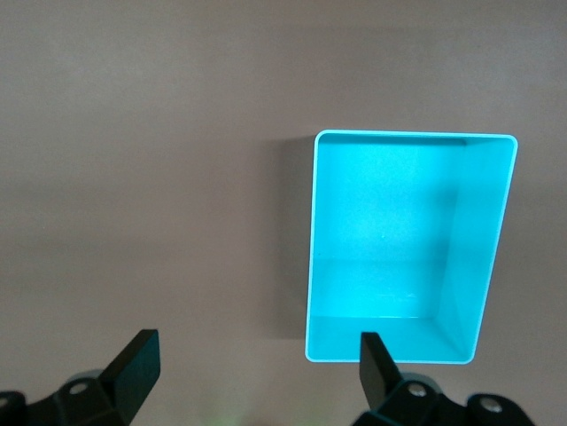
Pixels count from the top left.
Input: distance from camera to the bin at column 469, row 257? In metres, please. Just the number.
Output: 0.485
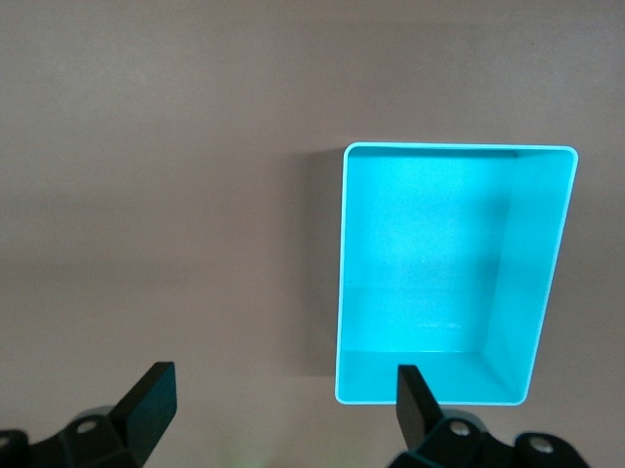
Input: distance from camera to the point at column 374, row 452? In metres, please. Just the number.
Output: 0.612
